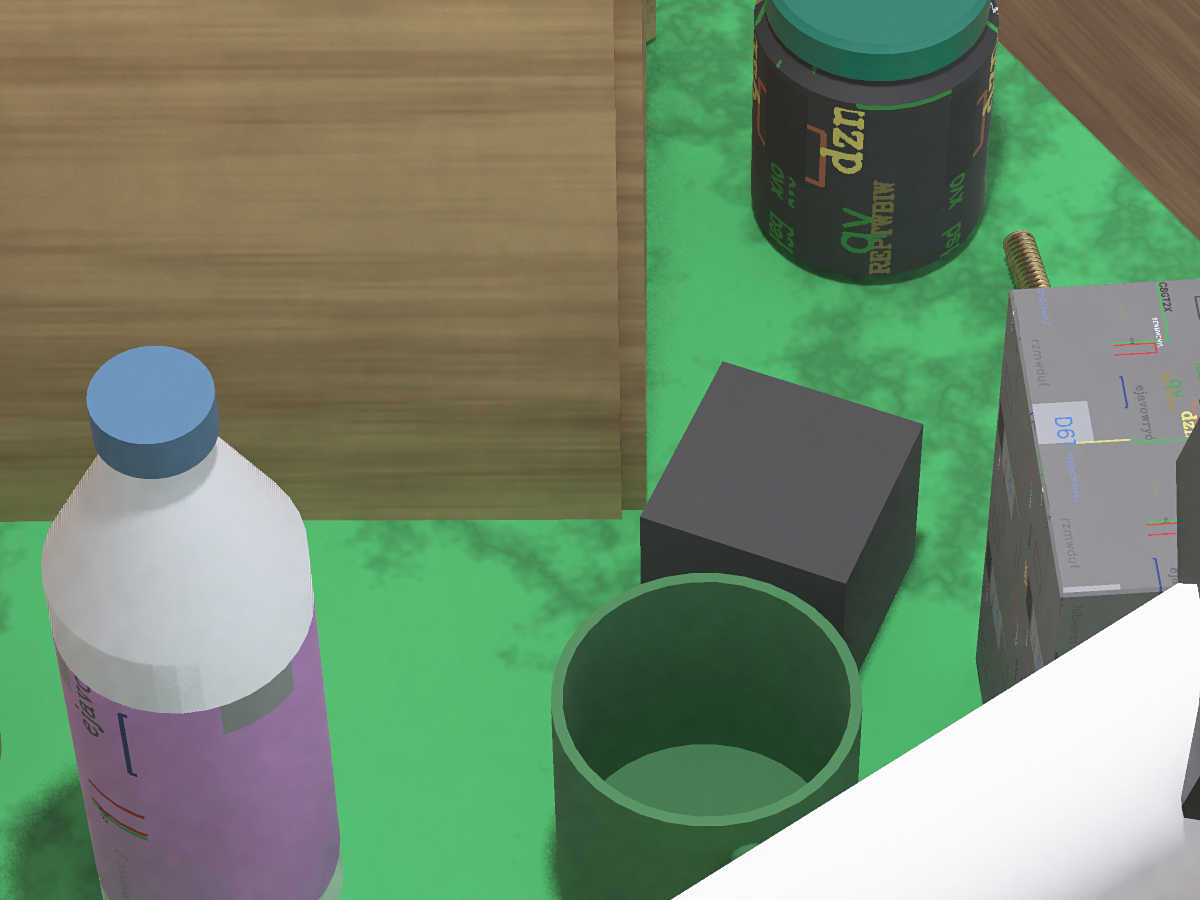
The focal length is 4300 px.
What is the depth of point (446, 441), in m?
1.21
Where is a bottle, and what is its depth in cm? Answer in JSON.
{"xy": [190, 653], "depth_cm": 103.2}
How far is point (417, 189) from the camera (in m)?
1.13
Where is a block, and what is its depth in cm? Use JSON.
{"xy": [791, 499], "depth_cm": 116.7}
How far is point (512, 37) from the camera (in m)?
1.09
